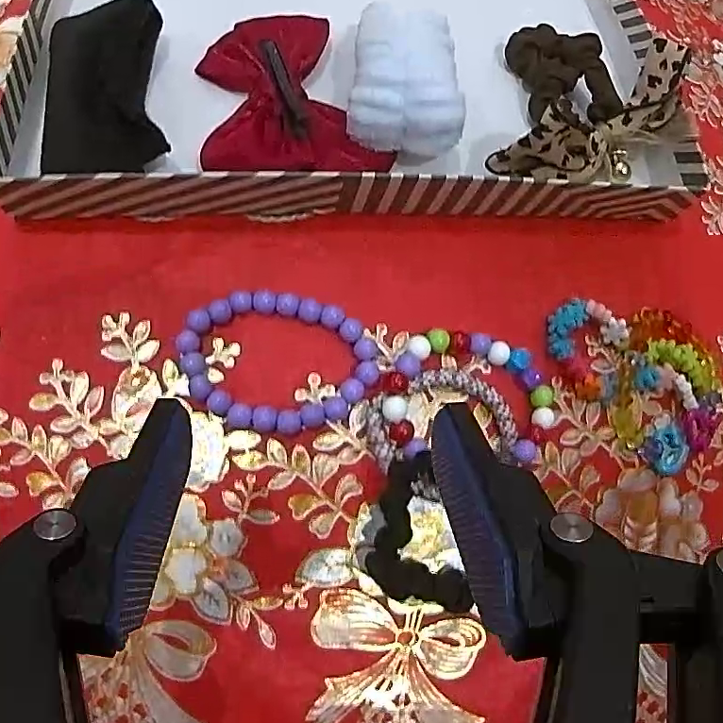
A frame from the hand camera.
In image terms, the vertical direction the striped box at (x=61, y=195) must move to reach the black scrunchie at (x=402, y=579) is down.
the on-screen vertical direction for getting the black scrunchie at (x=402, y=579) to the red bow is up
In this photo, the way the striped box at (x=61, y=195) must go, left or right, to reach the black scrunchie at (x=402, y=579) is right.
If the white scrunchie at (x=408, y=102) were picked up and set down at the red bow, it would have traveled across the image to the left.
Along the image's vertical axis, the white scrunchie at (x=408, y=102) is displaced from the black scrunchie at (x=402, y=579) in this direction: up.
